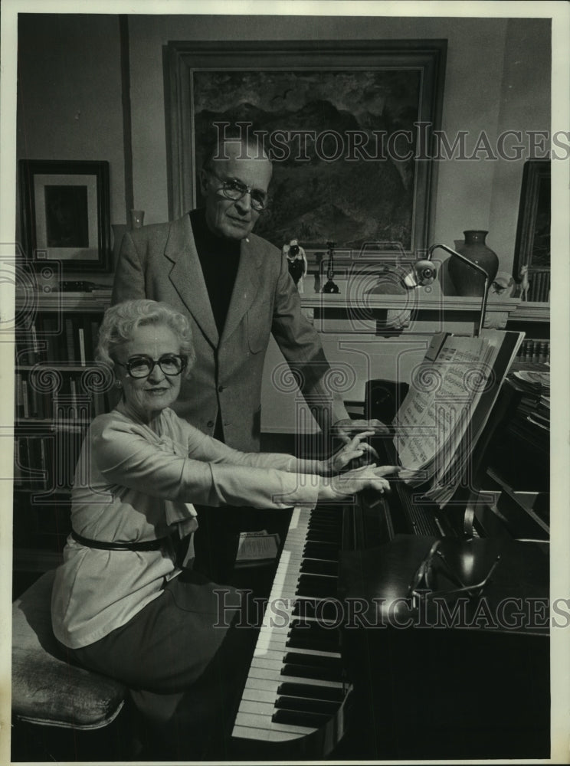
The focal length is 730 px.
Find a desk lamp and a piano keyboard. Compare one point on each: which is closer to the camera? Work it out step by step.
Desk lamp: pixel (430, 271), depth ~ 180.5 cm
Piano keyboard: pixel (299, 642), depth ~ 151.2 cm
Compare the depths: 151.2 < 180.5
Closer: piano keyboard
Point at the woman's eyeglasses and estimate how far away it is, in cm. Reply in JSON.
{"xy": [150, 364], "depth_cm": 165.2}
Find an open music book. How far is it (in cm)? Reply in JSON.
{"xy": [450, 407], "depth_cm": 162.0}
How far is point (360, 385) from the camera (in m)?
1.769
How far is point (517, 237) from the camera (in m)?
1.808
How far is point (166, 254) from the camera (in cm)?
173.1
